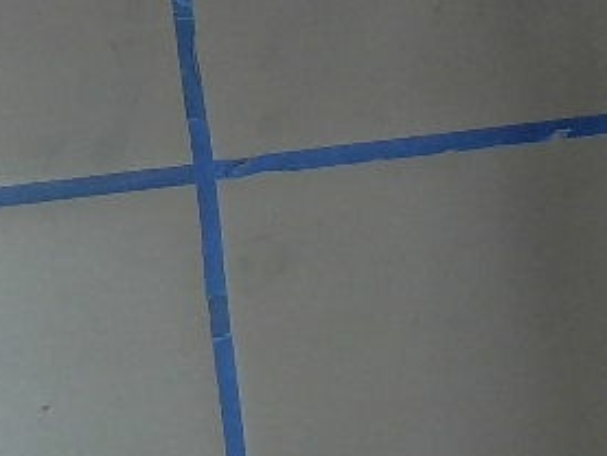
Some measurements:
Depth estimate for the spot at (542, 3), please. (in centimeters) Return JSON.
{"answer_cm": 51.6}
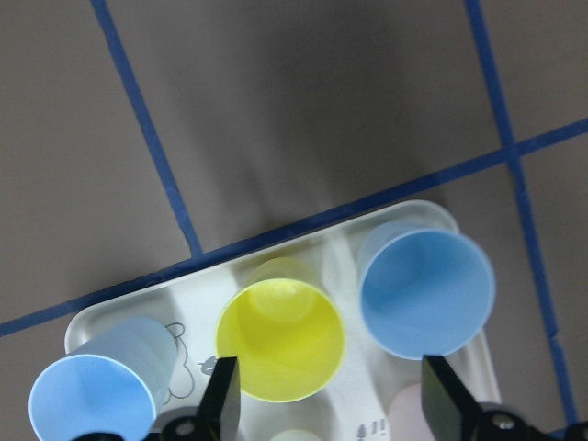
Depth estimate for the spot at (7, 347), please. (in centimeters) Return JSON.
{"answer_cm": 33.6}
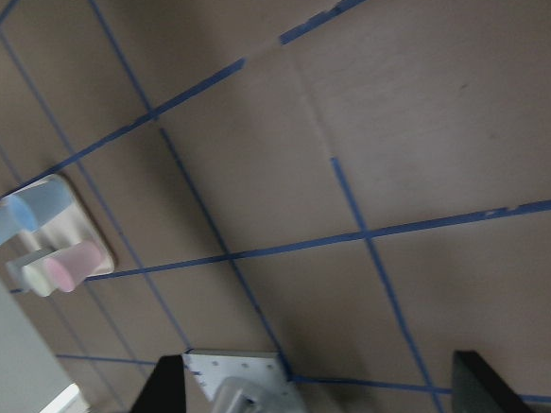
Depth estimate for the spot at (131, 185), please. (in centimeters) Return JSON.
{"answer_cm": 72.4}
